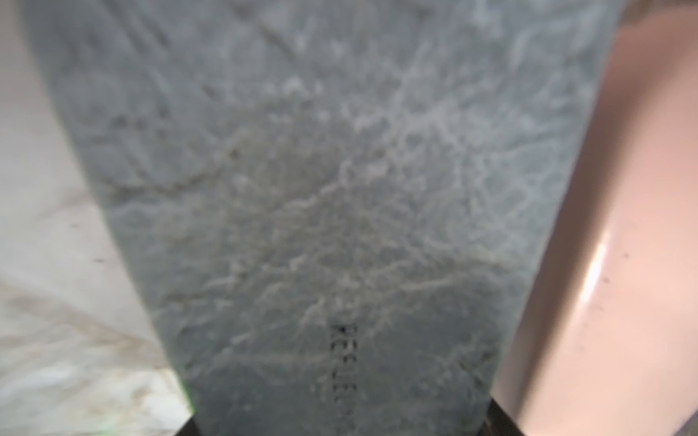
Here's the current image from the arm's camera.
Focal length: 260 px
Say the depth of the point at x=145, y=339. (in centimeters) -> 8
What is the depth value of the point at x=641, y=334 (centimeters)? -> 6
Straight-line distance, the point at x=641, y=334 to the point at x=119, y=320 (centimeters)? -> 14
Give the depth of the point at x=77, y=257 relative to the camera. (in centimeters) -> 7
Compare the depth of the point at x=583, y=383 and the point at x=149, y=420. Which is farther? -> point at x=149, y=420
